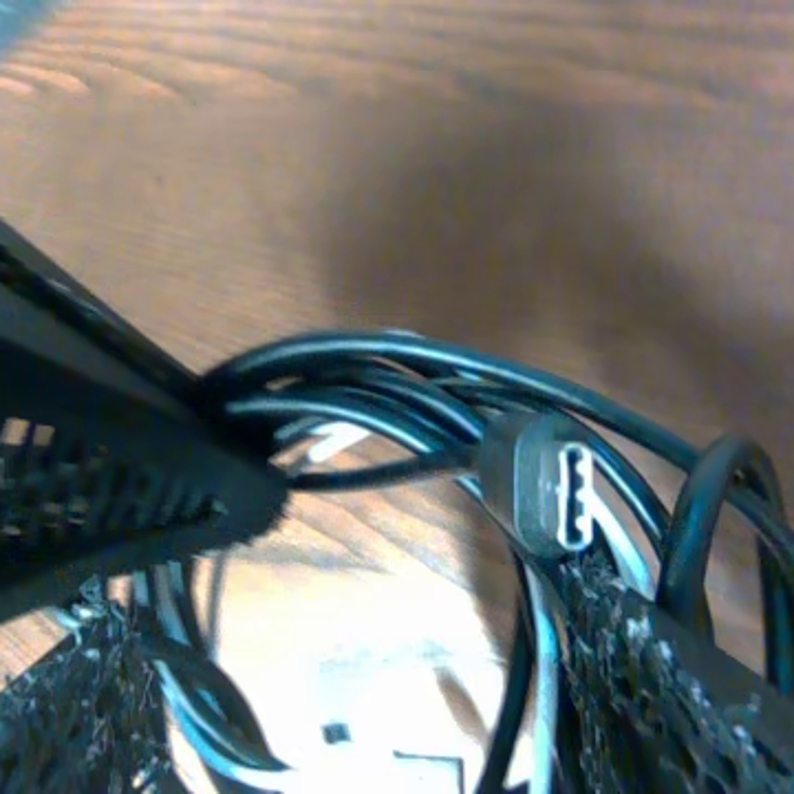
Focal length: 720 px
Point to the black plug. (559, 490)
